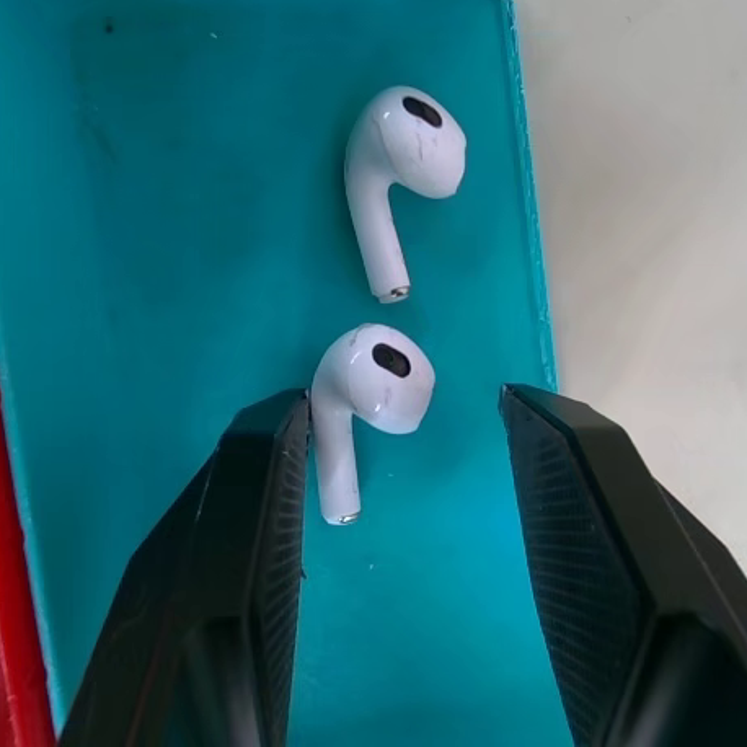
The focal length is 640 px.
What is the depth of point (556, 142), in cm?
13.6
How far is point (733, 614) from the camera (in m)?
0.059
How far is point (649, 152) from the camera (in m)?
0.138
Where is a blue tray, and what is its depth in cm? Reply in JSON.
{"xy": [149, 201], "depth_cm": 11.9}
